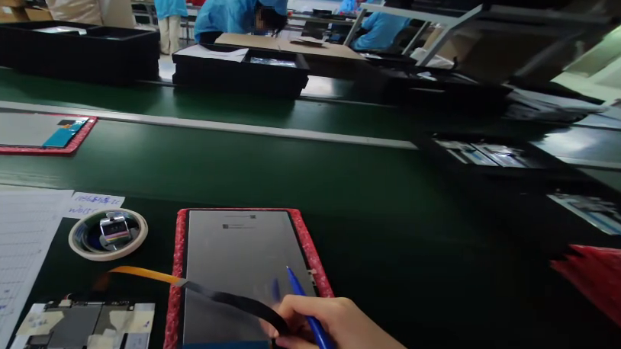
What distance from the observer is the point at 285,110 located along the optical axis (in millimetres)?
880

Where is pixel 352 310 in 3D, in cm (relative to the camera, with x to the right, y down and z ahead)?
(3.5, 15.8, 22.7)

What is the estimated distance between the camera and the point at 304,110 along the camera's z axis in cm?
93.3

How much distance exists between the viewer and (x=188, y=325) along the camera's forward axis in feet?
0.69

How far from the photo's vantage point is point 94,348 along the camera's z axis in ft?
0.52

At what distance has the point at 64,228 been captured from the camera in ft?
0.76

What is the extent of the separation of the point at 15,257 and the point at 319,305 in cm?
36.4

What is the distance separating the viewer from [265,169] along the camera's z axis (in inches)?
22.18

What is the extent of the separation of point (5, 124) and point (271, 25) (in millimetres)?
2068

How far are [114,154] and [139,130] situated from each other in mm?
113

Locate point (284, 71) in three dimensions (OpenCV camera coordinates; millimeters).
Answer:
(-83, -432, 797)

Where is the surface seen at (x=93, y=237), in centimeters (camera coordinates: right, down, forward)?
(-28.5, 11.4, 24.0)

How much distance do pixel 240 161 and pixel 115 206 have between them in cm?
30.3

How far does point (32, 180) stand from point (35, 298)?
10.91 inches

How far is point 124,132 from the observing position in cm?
45.1

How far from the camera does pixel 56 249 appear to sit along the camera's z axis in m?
0.21

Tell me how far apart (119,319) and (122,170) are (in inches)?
13.74

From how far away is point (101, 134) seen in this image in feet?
1.39
